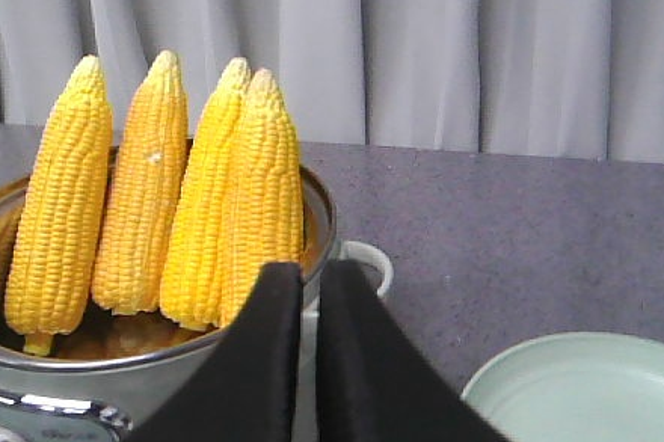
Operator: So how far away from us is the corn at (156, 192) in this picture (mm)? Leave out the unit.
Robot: 490
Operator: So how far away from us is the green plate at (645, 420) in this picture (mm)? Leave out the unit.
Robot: 453
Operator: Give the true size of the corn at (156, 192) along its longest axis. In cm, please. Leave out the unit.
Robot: 18.2
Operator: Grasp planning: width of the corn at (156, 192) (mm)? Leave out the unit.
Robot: 45
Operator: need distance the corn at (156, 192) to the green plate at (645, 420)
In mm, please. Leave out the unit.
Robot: 333
